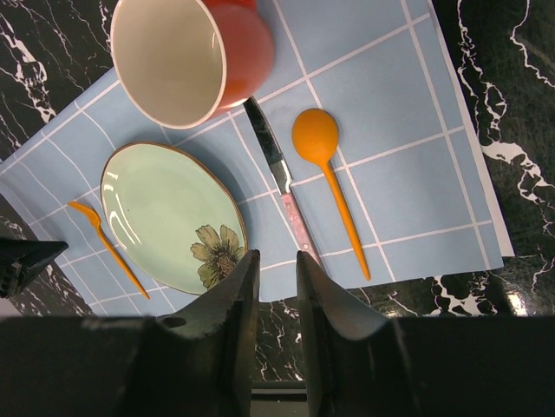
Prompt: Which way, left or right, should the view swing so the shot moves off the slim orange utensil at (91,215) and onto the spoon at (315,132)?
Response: right

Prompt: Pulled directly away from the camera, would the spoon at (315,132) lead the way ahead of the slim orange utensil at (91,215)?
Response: no

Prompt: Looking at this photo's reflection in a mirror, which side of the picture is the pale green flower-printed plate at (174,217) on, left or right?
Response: right

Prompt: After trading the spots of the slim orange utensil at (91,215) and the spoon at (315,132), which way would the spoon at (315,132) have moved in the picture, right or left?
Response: left

